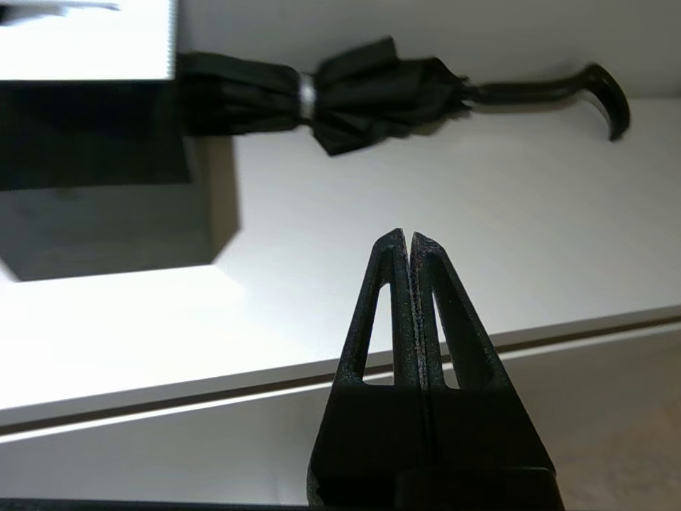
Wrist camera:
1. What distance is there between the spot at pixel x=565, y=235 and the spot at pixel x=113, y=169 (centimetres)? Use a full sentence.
Going straight from the spot at pixel x=565, y=235 to the spot at pixel x=113, y=169 covers 35.6 centimetres.
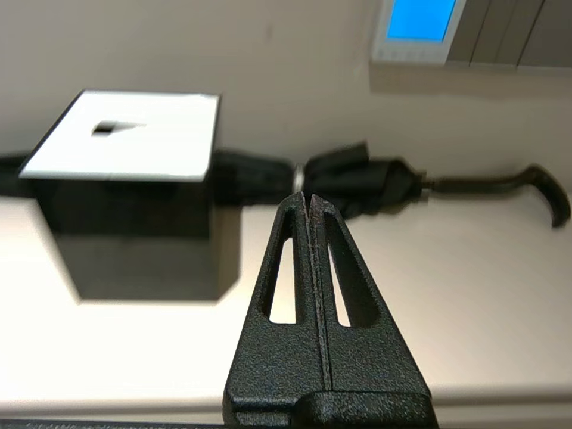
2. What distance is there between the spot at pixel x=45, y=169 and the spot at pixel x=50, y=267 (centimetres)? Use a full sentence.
Going straight from the spot at pixel x=45, y=169 to the spot at pixel x=50, y=267 covers 17.1 centimetres.
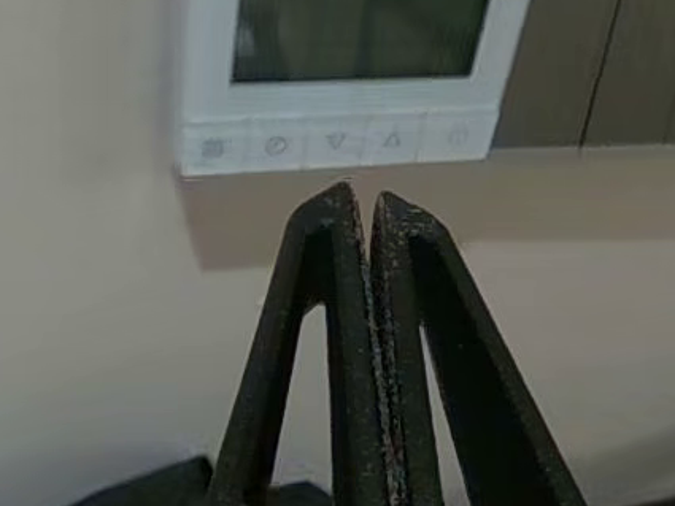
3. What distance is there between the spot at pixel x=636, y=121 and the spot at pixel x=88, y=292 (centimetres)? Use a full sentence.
Going straight from the spot at pixel x=636, y=121 to the spot at pixel x=88, y=292 covers 16.4 centimetres.
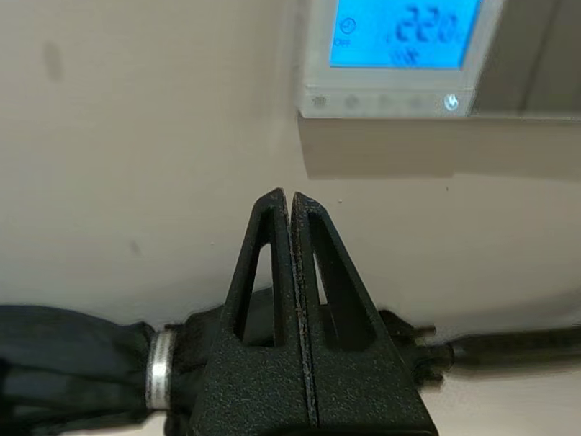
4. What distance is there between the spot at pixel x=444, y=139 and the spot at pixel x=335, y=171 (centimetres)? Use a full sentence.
Going straight from the spot at pixel x=444, y=139 to the spot at pixel x=335, y=171 covers 6.3 centimetres.
